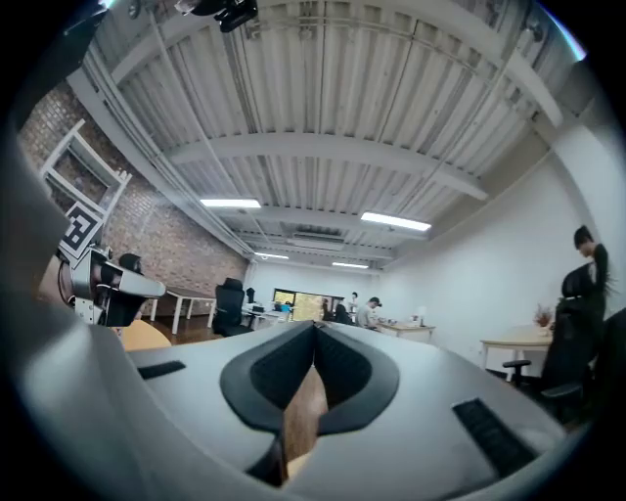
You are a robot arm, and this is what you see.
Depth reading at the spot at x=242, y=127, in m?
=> 1.39 m
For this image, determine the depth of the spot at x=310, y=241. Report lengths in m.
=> 3.65 m
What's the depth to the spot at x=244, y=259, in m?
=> 5.02 m
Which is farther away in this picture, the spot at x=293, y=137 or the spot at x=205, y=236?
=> the spot at x=205, y=236
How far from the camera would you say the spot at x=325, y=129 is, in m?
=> 1.40 m
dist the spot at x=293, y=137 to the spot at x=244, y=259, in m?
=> 4.58 m
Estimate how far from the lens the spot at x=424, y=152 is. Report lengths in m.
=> 1.39 m
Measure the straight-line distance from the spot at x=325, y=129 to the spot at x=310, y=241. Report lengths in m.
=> 2.54 m
